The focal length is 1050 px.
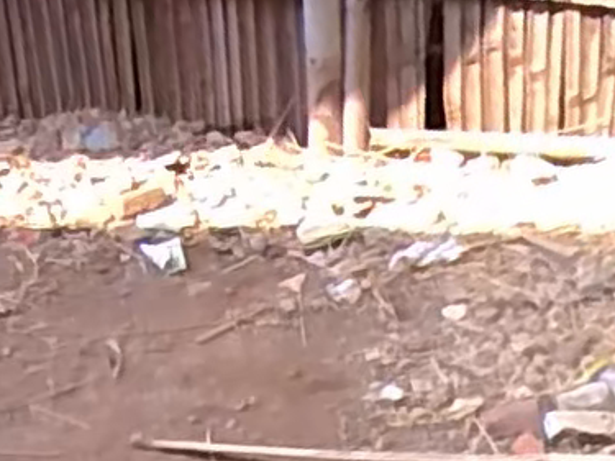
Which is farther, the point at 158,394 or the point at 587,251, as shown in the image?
the point at 587,251

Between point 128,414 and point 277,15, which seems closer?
point 128,414

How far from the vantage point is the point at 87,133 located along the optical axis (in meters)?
2.25

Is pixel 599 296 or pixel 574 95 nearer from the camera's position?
pixel 599 296

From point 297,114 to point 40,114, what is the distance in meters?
0.60

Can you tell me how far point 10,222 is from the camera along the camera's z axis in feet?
6.72

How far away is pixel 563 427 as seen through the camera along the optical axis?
1.33 m

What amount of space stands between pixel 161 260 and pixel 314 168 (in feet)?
1.36

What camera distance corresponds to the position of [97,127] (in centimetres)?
227.0

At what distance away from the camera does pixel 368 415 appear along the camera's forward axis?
4.787ft

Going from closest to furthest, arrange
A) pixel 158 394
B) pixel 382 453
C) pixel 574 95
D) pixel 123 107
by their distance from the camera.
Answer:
pixel 382 453, pixel 158 394, pixel 574 95, pixel 123 107

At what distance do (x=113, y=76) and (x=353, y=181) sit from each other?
2.052 ft

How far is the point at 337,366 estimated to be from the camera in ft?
5.20

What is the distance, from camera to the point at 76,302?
1787 mm

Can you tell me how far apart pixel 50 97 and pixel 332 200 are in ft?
2.47

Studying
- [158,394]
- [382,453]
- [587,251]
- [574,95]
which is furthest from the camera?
[574,95]

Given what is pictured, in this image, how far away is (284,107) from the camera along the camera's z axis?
88.04 inches

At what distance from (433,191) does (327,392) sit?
54.6 centimetres

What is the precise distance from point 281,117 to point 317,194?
267mm

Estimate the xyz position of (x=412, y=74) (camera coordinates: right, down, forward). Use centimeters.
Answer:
(21.1, -31.6, 214.2)

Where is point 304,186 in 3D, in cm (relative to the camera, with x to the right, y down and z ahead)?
(-0.7, -8.8, 208.9)

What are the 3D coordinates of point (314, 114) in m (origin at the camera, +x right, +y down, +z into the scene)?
(0.013, -0.242, 2.189)

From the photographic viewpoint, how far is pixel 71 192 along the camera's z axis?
2.05 meters
